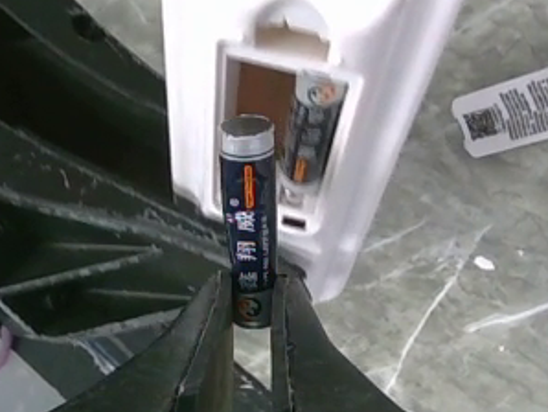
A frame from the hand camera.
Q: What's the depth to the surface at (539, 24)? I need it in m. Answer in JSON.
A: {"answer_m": 0.248}
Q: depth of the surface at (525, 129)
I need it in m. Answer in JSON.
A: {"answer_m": 0.258}
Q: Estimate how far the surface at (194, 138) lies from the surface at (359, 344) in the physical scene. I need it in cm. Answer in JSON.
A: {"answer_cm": 20.7}
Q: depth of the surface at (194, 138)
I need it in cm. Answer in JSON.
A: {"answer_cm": 15.0}
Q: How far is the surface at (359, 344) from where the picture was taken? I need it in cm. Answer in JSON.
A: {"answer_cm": 33.3}
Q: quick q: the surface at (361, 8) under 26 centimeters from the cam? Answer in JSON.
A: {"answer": true}
